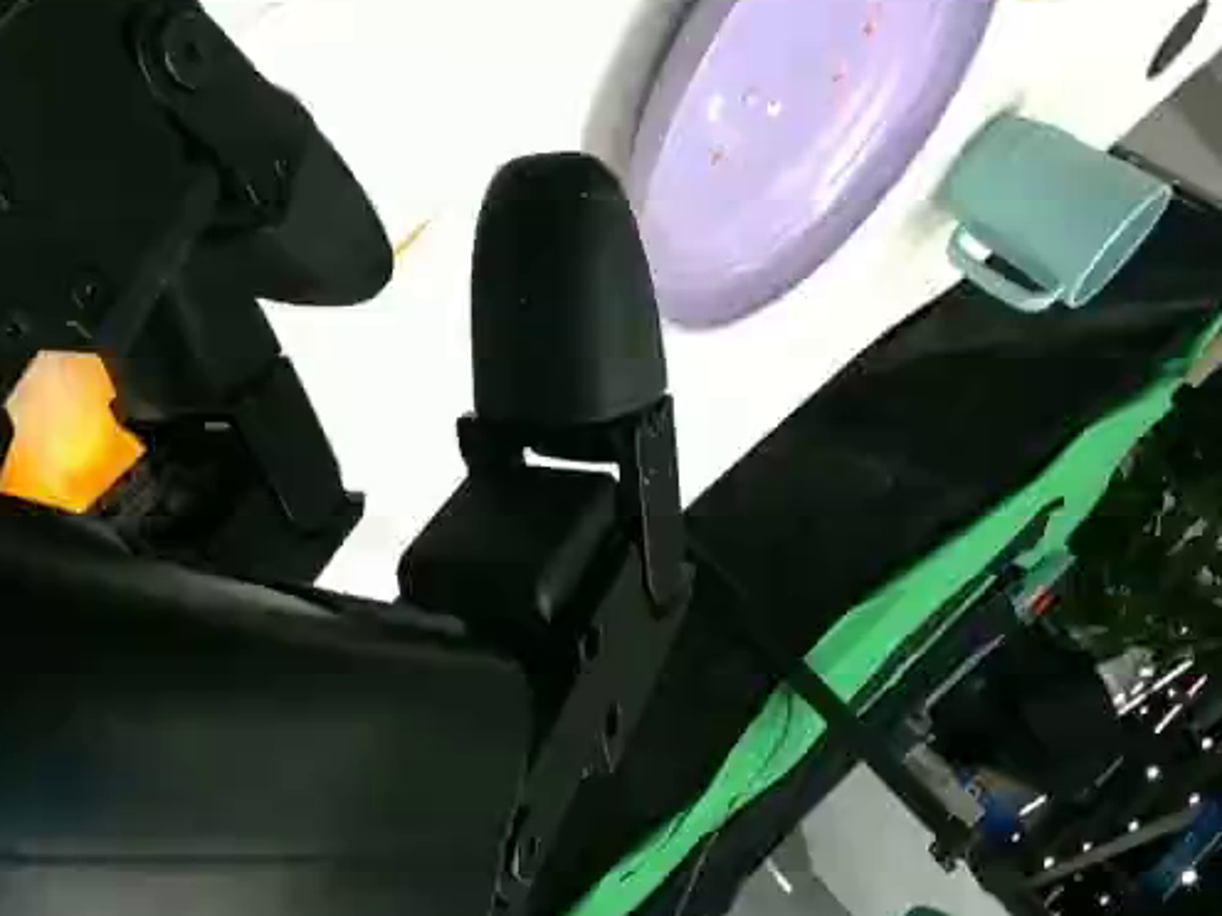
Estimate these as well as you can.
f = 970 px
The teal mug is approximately eleven centimetres in width.
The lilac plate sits thirty-seven centimetres from the camera.
